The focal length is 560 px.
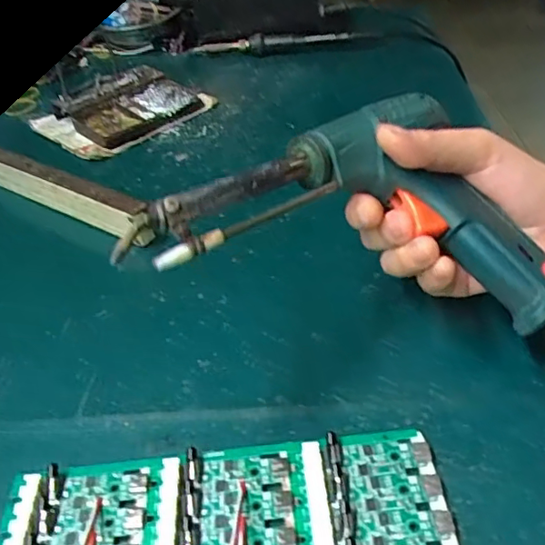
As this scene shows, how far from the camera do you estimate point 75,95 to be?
0.55 metres

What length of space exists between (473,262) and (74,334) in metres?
0.23

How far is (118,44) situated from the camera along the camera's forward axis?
0.70m

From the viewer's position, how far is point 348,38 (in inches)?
24.96

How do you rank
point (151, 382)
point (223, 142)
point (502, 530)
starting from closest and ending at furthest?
1. point (502, 530)
2. point (151, 382)
3. point (223, 142)

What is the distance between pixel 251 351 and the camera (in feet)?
1.03

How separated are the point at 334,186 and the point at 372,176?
0.068ft

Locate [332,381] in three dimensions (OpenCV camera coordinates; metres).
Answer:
(0.032, 0.057, 0.294)

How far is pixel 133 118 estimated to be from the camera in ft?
1.73

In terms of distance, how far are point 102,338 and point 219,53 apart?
1.492 ft

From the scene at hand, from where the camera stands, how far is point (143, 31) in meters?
0.68

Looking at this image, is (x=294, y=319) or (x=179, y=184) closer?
(x=294, y=319)

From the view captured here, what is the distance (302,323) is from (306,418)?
0.215ft

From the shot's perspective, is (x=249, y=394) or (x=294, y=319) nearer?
(x=249, y=394)

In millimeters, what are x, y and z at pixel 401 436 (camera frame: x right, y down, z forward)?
(60, 76, 260)

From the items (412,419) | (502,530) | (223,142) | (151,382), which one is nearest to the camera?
(502,530)

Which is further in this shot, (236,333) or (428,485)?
(236,333)

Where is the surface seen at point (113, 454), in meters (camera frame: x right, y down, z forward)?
(-0.076, 0.087, 0.267)

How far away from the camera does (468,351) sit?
302 millimetres

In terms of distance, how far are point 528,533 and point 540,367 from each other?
0.284 ft

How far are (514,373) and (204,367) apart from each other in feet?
0.53

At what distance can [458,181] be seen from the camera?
0.29 meters

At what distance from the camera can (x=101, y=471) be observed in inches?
10.22
